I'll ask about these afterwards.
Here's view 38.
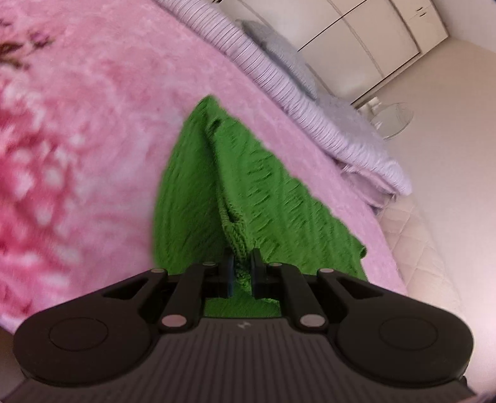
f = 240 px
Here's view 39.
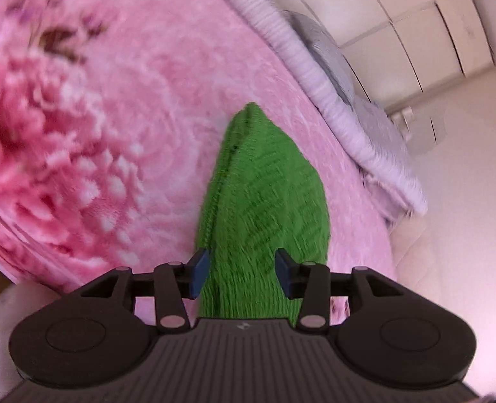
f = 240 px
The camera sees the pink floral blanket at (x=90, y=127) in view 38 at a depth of 6 in.
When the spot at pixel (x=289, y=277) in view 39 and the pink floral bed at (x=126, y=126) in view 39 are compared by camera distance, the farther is the pink floral bed at (x=126, y=126) in view 39.
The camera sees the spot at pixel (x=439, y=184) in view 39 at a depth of 49 in.
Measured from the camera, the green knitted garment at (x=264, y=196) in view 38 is 11 in away.
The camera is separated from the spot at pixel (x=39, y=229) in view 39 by 4 in.
